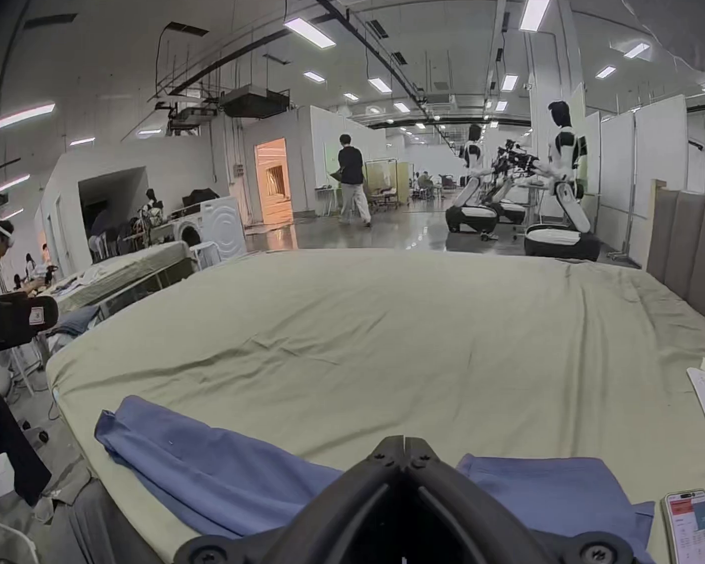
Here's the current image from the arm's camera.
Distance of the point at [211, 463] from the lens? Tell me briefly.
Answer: The point at [211, 463] sits about 0.9 ft away.
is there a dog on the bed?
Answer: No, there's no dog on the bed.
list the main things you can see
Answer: A bed with a pale green sheet, folded blue fabric, a phone, black-and-white robots, white front-loading machines, a person walking and ceiling lights.
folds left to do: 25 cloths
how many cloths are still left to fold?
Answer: 25 cloths
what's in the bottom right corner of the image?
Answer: It's a smartphone with its screen lit up.
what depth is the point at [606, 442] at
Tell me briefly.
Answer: Roughly 0.7 ft from the viewpoint.
